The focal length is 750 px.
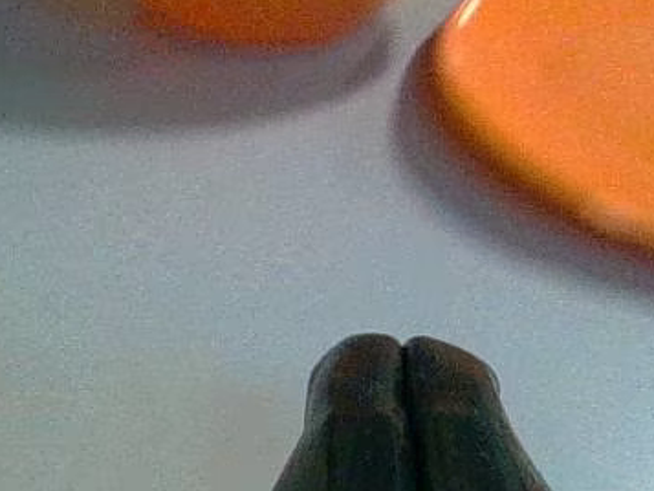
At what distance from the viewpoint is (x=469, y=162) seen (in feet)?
0.771

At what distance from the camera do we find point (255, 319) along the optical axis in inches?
6.97

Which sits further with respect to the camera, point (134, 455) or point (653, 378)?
point (653, 378)

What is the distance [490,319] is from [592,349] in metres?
0.026

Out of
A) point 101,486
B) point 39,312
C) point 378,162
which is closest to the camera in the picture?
point 101,486

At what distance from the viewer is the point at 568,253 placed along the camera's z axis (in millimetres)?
206

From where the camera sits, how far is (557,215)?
0.219 metres

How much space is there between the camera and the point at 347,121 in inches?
9.85

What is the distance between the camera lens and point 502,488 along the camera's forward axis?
2.53 inches

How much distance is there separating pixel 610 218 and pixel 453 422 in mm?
162

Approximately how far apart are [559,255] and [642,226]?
0.029 metres

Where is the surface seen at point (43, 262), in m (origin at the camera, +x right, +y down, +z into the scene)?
(-0.069, 0.005, 0.184)

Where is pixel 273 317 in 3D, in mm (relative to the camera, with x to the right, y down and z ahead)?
(-12, 17, 178)

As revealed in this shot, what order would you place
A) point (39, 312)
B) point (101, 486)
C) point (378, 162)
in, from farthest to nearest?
point (378, 162) > point (39, 312) > point (101, 486)

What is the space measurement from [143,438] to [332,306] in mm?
58

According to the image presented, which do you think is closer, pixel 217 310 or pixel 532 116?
pixel 217 310

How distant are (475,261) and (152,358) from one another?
0.089 m

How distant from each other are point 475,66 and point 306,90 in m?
0.061

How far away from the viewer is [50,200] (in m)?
0.205

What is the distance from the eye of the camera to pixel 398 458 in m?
0.068

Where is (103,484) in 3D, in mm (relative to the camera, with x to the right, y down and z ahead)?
(-42, 45, 137)

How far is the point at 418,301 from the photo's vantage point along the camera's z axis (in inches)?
7.41

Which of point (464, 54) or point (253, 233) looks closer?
point (253, 233)
